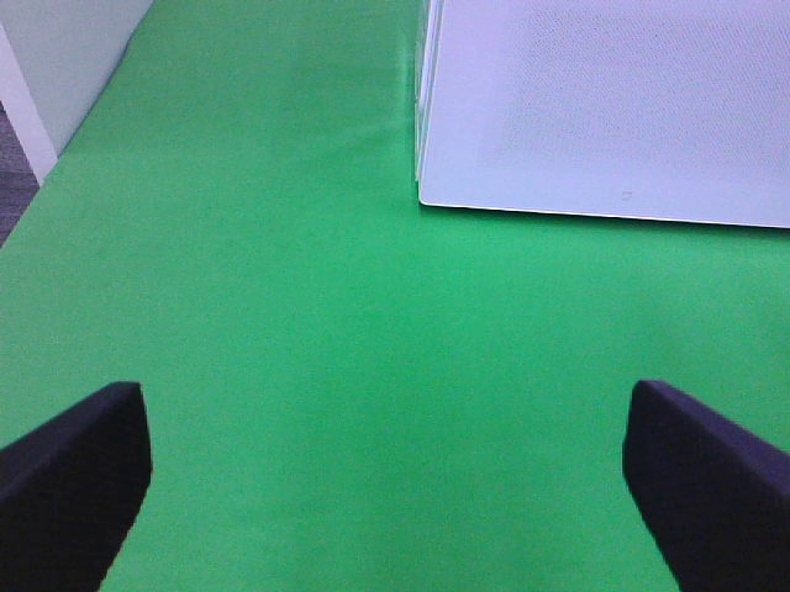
What's the straight-line gap from fingertip to the green cloth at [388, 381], in cm? Answer: 27.9 centimetres.
